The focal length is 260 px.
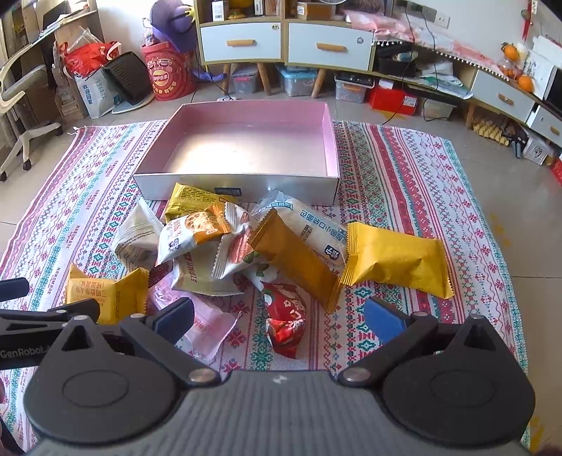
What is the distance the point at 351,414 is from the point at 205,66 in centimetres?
141.2

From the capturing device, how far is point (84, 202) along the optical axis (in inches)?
12.71

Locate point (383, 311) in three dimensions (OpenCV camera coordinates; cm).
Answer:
(4.7, 3.3, 10.7)

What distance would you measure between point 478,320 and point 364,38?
3.942 feet

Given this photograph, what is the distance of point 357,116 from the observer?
1064 millimetres

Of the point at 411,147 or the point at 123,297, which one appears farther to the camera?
the point at 411,147

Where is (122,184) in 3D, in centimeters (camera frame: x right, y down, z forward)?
(-24.1, -8.3, 34.7)

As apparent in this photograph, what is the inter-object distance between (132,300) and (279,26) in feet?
3.795

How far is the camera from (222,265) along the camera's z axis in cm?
20.8

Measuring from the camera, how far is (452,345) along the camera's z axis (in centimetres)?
6.0

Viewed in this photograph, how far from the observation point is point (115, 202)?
0.326 m

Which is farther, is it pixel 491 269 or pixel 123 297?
pixel 491 269

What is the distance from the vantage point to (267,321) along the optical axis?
0.663ft

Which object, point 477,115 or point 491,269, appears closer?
point 491,269

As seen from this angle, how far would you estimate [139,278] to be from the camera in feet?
0.721

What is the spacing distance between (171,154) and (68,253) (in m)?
0.222

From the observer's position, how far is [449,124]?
1.105m

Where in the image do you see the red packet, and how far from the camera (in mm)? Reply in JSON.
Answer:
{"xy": [286, 319], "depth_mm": 201}
